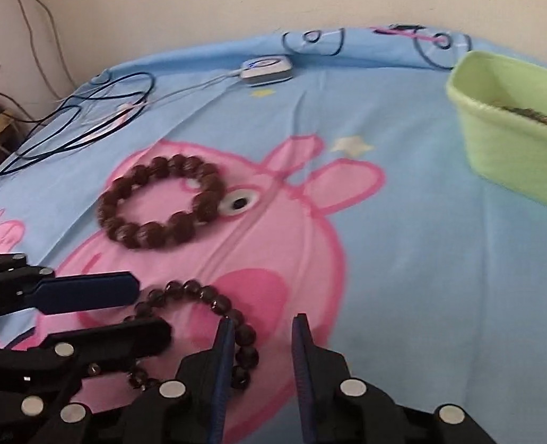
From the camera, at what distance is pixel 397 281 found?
13.7 centimetres

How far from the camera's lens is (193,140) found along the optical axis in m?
0.276

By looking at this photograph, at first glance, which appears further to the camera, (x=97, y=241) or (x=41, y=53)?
(x=41, y=53)

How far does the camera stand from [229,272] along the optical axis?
15.9 centimetres

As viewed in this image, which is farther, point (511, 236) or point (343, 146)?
point (343, 146)

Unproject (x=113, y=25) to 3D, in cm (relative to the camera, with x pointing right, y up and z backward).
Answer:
(-29.5, 38.1, -48.2)

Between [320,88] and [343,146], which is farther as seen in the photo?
[320,88]

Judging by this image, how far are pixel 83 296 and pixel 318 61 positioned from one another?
36.8 cm

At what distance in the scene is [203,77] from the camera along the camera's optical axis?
16.50 inches

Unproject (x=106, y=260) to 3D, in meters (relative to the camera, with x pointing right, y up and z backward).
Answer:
(-0.104, -0.023, -0.184)

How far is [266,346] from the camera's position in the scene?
0.126 m

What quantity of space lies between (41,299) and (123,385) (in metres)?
0.056

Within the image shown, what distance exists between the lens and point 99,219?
20.2 cm

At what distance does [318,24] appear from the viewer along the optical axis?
1.239 feet

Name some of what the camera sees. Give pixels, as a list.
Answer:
- small bracelet [207,306]
- big bracelet [161,202]

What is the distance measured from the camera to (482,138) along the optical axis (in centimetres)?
15.6

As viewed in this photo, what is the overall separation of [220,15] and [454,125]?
0.373 meters

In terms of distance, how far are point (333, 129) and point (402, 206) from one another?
10.0cm
